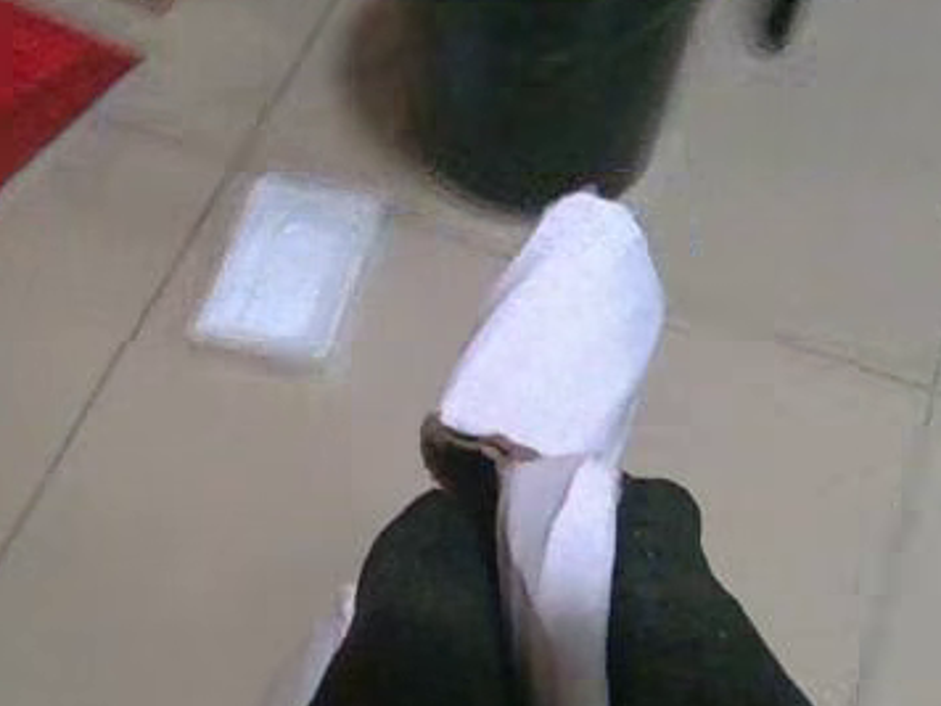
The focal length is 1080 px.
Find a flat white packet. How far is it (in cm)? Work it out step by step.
Pixel: (292, 271)
Opposite edges: (227, 244), (354, 297)
Size in the image = sqrt((354 - 227)^2 + (297 - 244)^2) = 138 px
Actual size: about 11.4 cm
Distance from the camera = focal length * actual size / size in the image = 1080 * 11.4 / 138 = 89.2 cm
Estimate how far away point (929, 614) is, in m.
0.726
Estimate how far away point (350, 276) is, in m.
0.840
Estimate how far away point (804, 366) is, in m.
0.811
